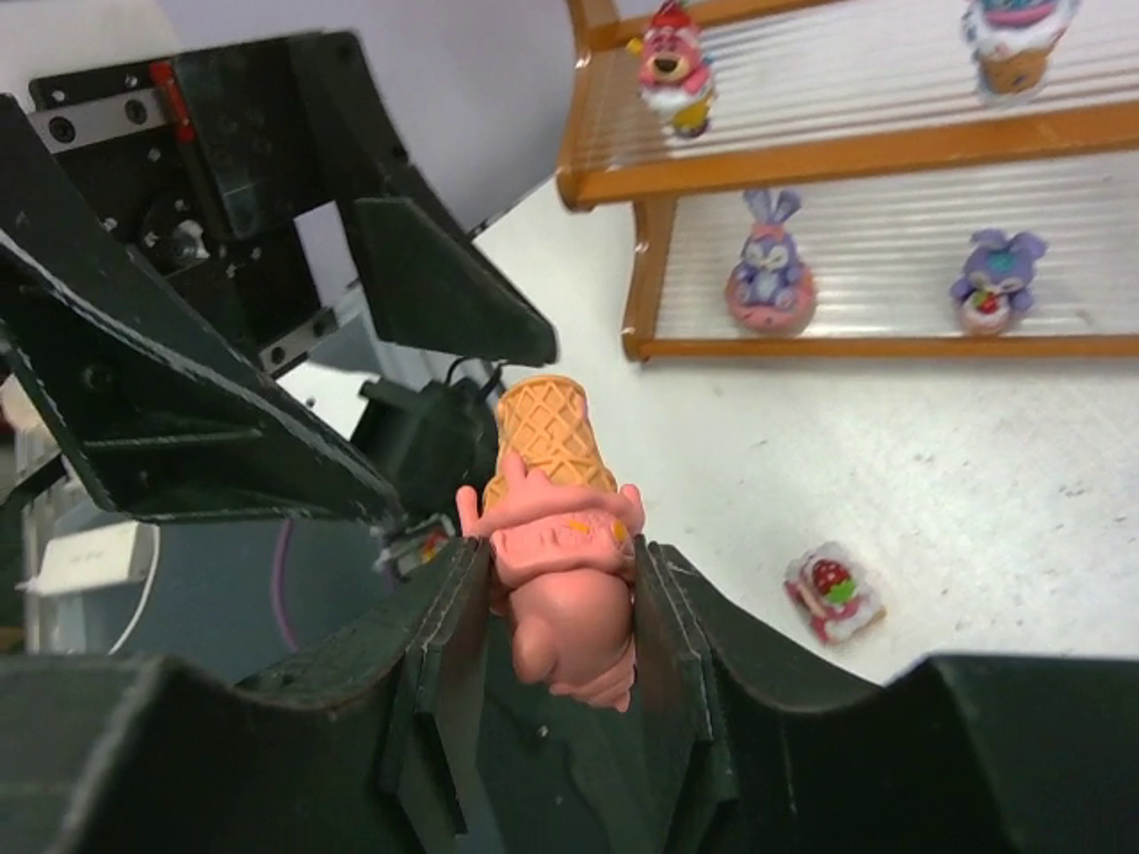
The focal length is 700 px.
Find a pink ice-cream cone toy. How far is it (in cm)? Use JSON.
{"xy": [559, 523], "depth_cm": 14.0}
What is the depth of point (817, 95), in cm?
38.8
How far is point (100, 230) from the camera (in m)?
0.152
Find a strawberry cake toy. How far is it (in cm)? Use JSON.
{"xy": [828, 588], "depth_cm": 37.2}
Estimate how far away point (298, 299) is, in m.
0.240
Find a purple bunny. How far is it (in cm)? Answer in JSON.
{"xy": [769, 271], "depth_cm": 48.4}
